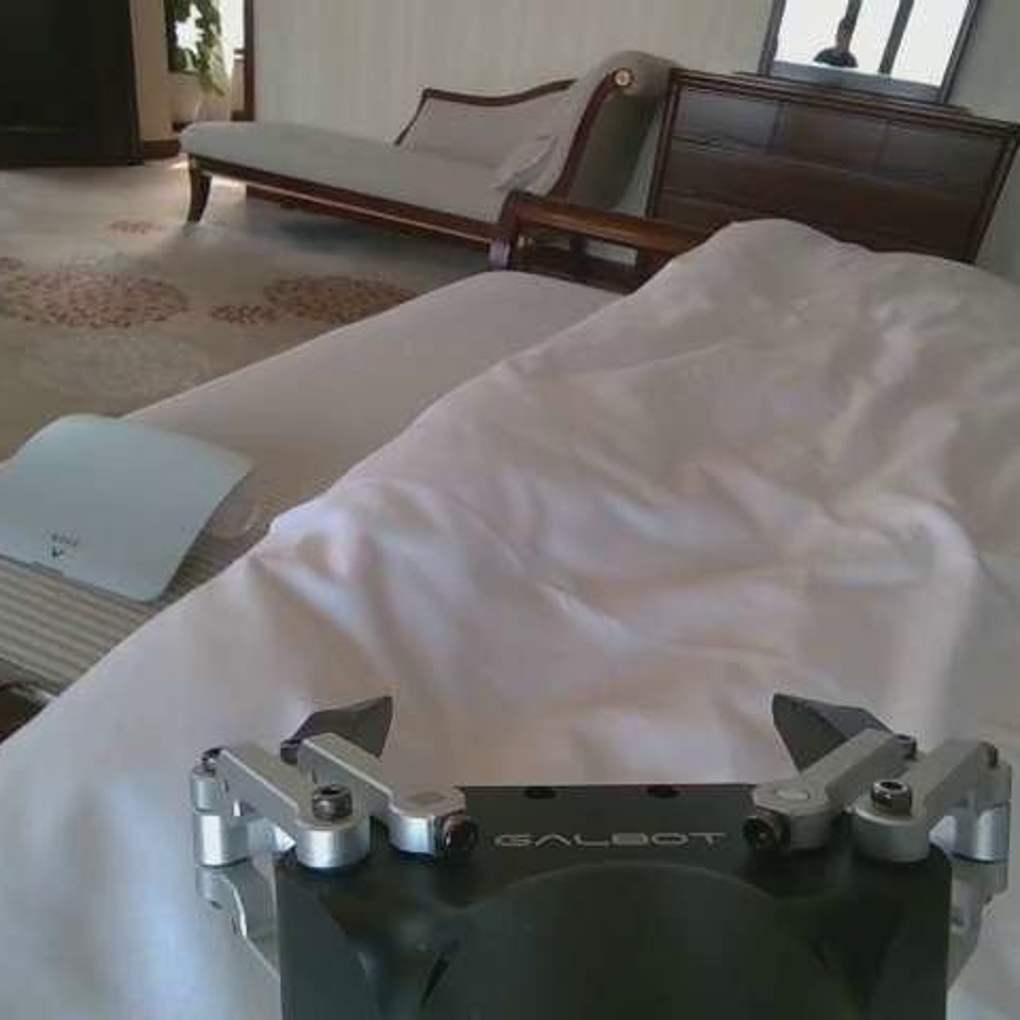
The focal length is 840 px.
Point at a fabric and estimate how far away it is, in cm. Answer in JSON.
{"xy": [311, 409], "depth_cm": 98.2}
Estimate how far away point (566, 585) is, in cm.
41.6
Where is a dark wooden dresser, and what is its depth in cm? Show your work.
Position in the image: (891, 175)
Edges: (662, 141), (998, 194)
Span in the image = sqrt((998 - 662)^2 + (194 - 141)^2) = 340 px
Actual span: about 111.6 cm
Distance from the camera = focal length * actual span / span in the image = 840 * 111.6 / 340 = 275.7 cm
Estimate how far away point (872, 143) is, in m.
2.725
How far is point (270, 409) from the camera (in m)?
0.964
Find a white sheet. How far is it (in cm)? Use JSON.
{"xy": [891, 483], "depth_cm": 57.9}
